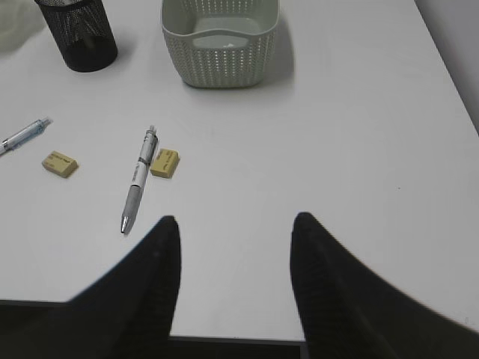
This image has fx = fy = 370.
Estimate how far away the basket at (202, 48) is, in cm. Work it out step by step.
True size ≈ 13.1 cm
Edges: (166, 43), (274, 43)
Size in the image = 274 - 166 = 108 px
Distance from the camera = focal length × true size / size in the image = 370 × 13.1 / 108 = 44.9 cm
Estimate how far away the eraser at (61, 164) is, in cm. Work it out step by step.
True size ≈ 3.3 cm
Edges: (47, 157), (73, 171)
Size in the image = √((73 - 47)² + (171 - 157)²) = 30 px
Distance from the camera = focal length × true size / size in the image = 370 × 3.3 / 30 = 40.7 cm
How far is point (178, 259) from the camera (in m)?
0.115
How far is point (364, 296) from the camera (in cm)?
7.4
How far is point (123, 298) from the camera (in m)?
0.074
